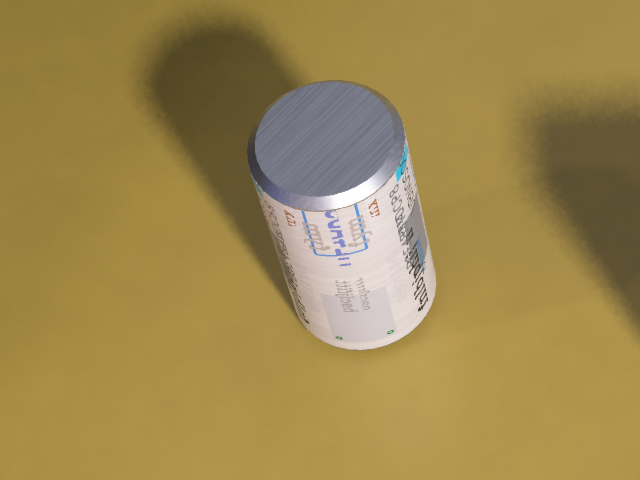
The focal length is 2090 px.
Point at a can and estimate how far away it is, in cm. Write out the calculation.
Pixel: (344, 213)
Opposite edges: (271, 235), (418, 195)
Span in the image = √((418 - 271)² + (235 - 195)²) = 152 px
True span ≈ 6.4 cm
Distance = focal length · true span / span in the image = 2090 · 6.4 / 152 = 88.0 cm
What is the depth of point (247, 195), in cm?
99.9
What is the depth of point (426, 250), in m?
0.918
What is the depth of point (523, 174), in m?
0.980
